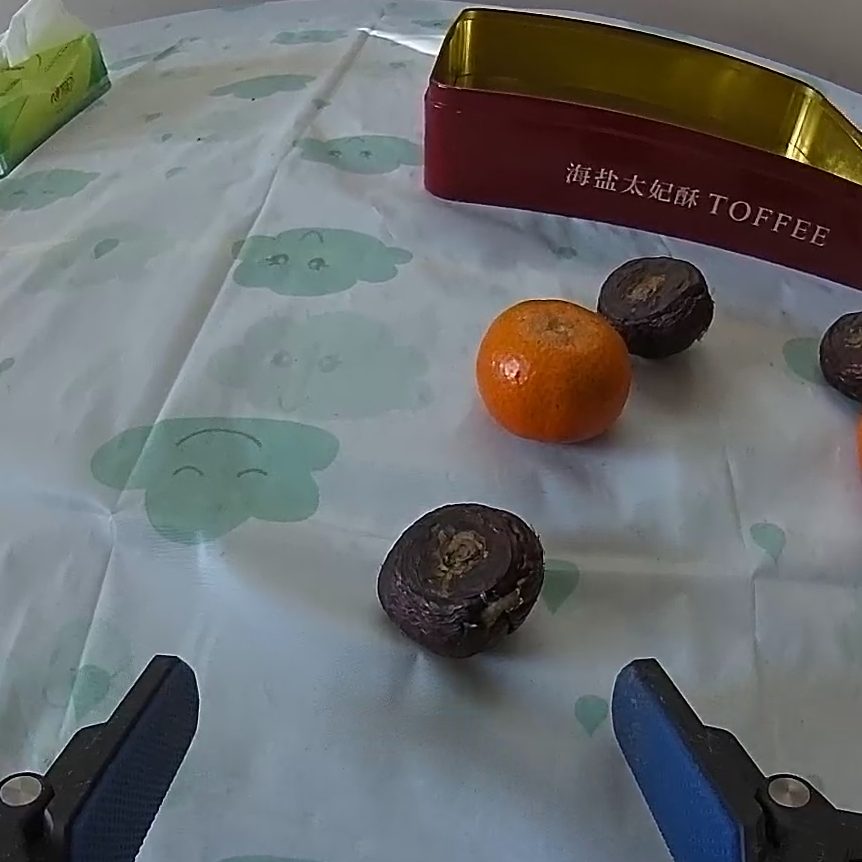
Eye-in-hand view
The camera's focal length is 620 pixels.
Distance (the dark wrinkled fruit located at (462, 580), the green tissue pack located at (12, 95)): 39.4 cm
the dark wrinkled fruit real width: 3.3 cm
depth reading for the green tissue pack: 26.4 cm
measured depth of the dark wrinkled fruit: 12.4 cm
